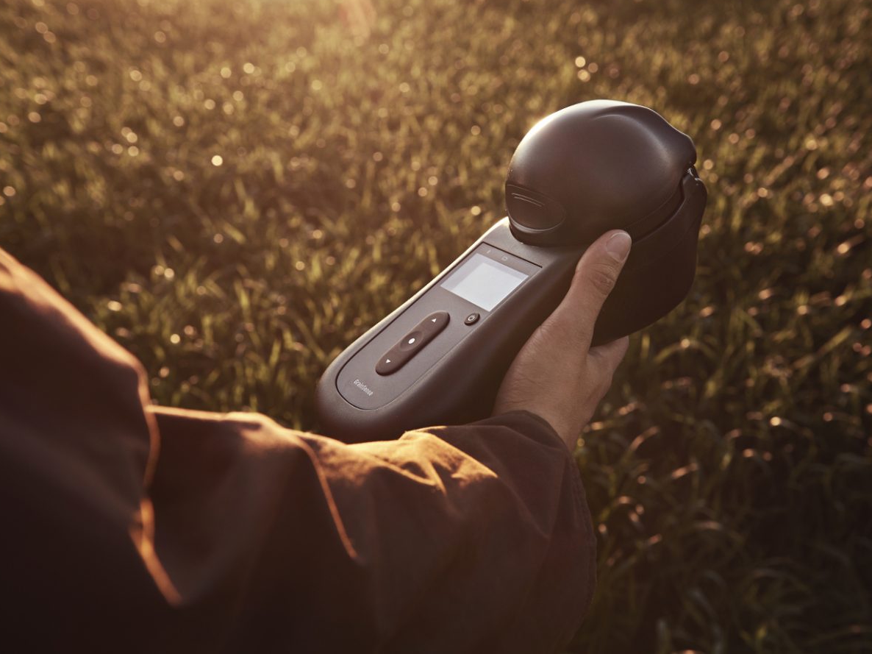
Is the camera more than 50 cm away from point x=51, y=528? (yes/no)
=> No
distance camera the device screen
=> ~44.7 cm
Between point x=402, y=512 and the navigation button at x=412, y=342, which is at greater depth?
=> The navigation button at x=412, y=342
Please tell me the depth of the handheld device as seen from the camera.
=> ~43.9 cm
